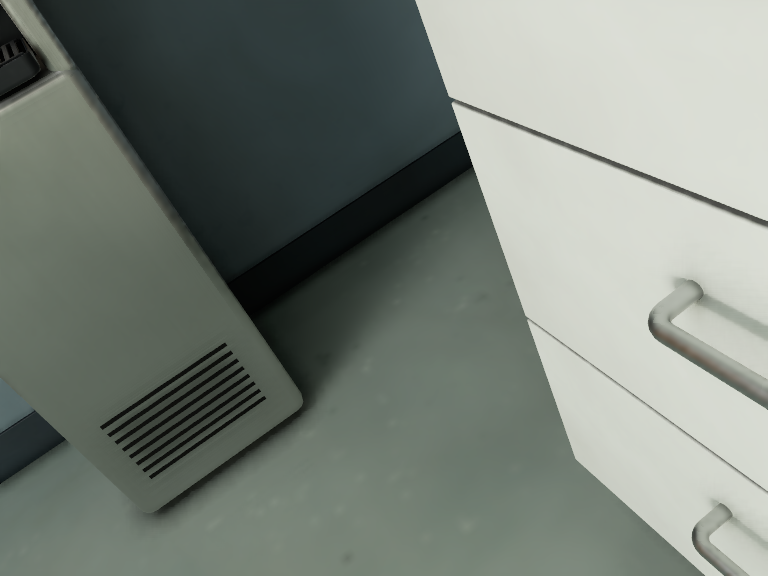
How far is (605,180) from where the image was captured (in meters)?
0.411

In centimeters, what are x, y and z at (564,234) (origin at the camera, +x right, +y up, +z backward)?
(12.5, 3.7, -49.6)

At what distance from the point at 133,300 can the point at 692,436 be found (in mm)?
722

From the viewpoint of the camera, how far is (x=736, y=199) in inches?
12.86

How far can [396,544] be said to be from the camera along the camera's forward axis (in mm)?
950

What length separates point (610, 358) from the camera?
55.4cm

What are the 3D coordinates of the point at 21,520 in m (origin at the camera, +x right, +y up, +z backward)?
(-0.639, -0.410, -1.262)

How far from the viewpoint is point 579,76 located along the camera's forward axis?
0.374 metres

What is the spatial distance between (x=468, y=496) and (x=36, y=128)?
27.74 inches

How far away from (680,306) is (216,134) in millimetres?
1039

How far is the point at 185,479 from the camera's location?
1.129 metres

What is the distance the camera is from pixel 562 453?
958mm

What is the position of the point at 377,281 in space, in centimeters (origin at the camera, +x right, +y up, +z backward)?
(-1.3, 1.3, -139.0)

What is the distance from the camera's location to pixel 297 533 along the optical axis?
1022mm

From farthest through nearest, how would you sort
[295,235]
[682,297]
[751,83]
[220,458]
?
1. [295,235]
2. [220,458]
3. [682,297]
4. [751,83]

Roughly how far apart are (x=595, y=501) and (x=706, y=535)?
0.376m

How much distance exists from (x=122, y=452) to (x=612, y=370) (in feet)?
2.521

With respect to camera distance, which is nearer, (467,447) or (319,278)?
(467,447)

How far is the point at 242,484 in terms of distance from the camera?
1130 mm

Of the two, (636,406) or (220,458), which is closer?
(636,406)

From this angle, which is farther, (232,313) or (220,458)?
(220,458)

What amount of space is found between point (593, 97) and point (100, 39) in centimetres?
98.0

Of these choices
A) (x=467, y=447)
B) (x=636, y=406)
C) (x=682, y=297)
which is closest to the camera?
(x=682, y=297)
